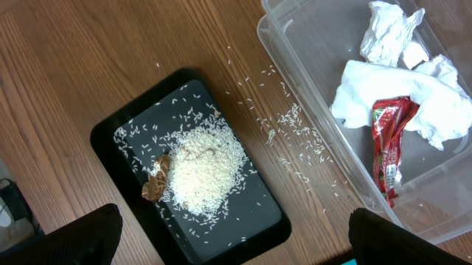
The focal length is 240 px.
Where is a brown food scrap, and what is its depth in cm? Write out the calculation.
Position in the image: (155, 186)
Edge pixels: (148, 199), (168, 157)
Size in the image = √((168 - 148)² + (199 - 157)²) = 47 px
Actual size ≈ 6.7 cm
Depth = focal length · actual size / size in the image = 240 · 6.7 / 47 = 34.2 cm
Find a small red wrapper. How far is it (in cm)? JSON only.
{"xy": [394, 111], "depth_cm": 29.5}
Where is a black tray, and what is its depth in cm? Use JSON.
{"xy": [261, 224], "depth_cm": 36.0}
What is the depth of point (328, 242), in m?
0.35
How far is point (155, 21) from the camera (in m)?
0.35
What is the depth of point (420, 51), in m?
0.32
